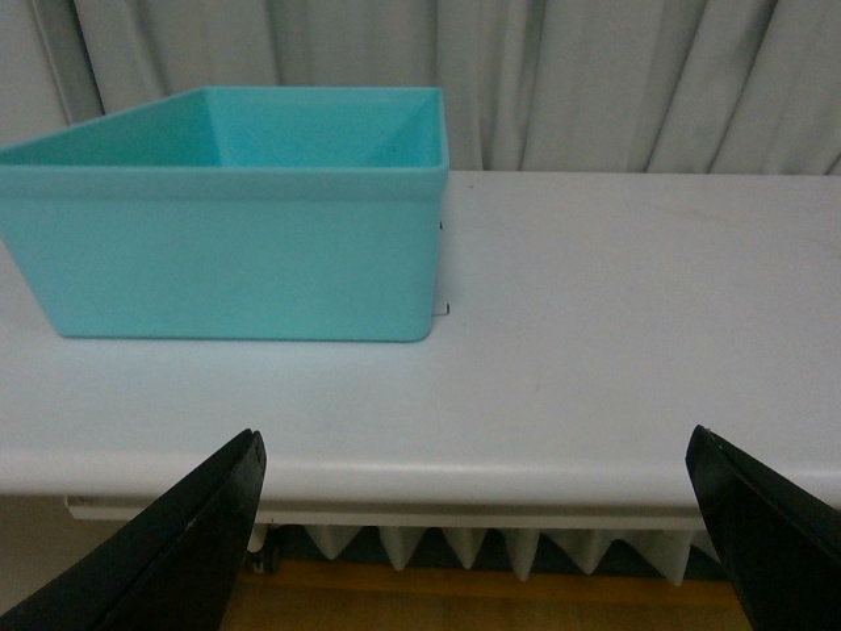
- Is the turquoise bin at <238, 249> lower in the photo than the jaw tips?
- No.
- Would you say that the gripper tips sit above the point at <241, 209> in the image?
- No.
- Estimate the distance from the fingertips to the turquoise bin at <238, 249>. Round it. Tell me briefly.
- Roughly 23 centimeters.
